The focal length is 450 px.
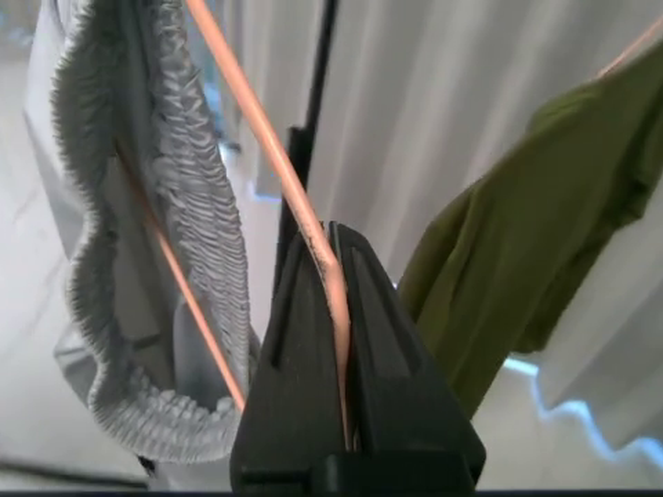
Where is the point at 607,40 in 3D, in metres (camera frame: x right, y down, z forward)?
(0.537, -0.407, 0.910)

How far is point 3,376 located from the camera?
1047 millimetres

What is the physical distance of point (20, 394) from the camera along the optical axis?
1024mm

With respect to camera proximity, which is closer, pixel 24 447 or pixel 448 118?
pixel 24 447

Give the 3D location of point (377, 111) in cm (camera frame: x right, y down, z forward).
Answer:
(13.5, -40.8, 133.3)

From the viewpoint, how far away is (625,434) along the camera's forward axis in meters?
1.233

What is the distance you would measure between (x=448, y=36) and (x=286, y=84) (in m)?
0.594

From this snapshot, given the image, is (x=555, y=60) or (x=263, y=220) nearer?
(x=555, y=60)

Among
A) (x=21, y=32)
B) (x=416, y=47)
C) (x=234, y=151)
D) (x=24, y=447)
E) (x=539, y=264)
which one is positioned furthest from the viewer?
(x=21, y=32)

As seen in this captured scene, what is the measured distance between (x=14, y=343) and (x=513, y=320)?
48.30 inches

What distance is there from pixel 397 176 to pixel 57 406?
1133 mm

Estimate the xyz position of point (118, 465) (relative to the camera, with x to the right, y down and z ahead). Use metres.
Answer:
(-0.487, 0.499, 0.965)

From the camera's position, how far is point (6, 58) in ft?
7.652

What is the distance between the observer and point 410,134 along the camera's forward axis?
4.280ft

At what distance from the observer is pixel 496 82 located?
107.8 centimetres

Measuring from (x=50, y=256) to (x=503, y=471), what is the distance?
4.853 ft

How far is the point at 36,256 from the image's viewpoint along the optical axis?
4.467ft

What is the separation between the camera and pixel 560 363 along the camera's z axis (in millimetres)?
1281

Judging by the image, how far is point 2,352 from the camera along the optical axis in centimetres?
109.2

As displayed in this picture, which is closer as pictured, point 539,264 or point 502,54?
point 539,264

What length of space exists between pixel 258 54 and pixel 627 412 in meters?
1.538

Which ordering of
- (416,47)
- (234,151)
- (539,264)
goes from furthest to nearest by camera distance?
(234,151) → (416,47) → (539,264)

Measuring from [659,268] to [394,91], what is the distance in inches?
30.28
